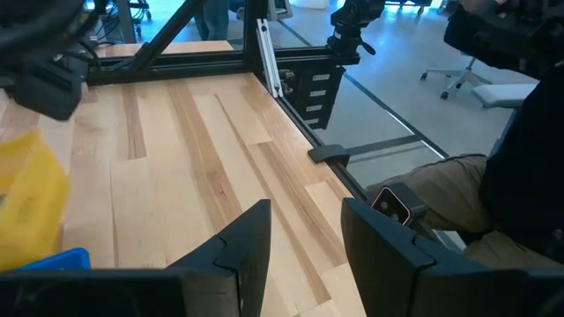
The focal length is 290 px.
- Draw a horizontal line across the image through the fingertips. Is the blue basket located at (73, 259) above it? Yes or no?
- no
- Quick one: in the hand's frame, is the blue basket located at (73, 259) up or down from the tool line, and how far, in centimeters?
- down 8.5 centimeters
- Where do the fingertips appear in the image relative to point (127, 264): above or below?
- above
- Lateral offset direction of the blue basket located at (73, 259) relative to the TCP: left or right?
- left
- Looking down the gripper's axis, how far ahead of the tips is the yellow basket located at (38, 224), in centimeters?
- 9.1 centimeters
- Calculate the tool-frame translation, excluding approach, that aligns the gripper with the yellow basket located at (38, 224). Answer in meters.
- left 0.200 meters, down 0.065 meters
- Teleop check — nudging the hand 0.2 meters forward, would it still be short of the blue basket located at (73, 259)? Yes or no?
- no
